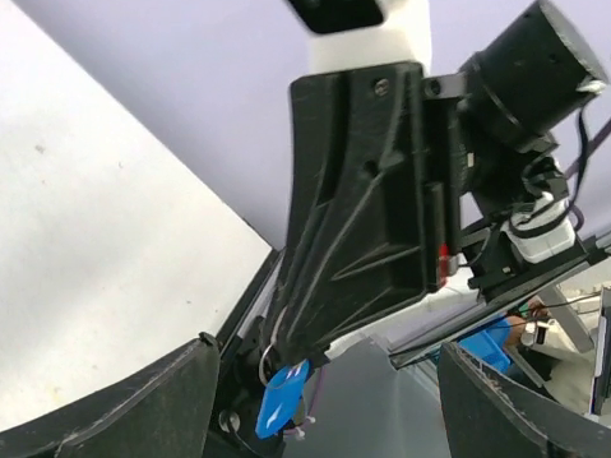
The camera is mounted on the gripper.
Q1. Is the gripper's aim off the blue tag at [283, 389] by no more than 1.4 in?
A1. Nope.

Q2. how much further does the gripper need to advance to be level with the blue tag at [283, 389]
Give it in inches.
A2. 0.7 in.

